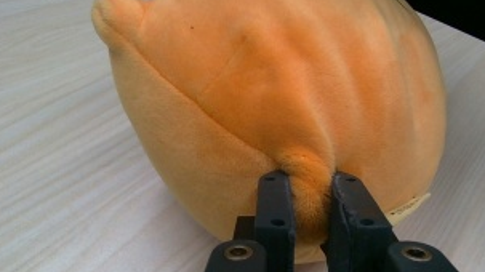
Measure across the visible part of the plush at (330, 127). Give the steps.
True size ≈ 10.5 cm
Endpoints: (133, 127), (444, 127)
Apparent size = 444 − 133 = 311 px
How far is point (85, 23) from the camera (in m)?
0.276
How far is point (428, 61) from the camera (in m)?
0.119
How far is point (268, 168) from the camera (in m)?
0.095
